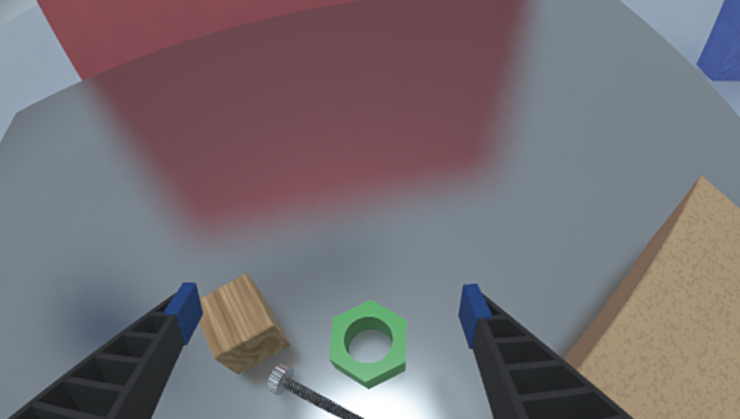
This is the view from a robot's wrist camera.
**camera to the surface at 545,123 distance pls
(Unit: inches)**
10.2 in

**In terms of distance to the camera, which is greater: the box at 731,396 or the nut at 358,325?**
The nut

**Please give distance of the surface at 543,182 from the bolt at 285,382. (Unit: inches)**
7.1 in

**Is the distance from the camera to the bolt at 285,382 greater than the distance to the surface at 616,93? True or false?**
False

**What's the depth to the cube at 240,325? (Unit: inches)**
6.3 in

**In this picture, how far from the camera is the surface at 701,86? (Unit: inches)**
11.3 in

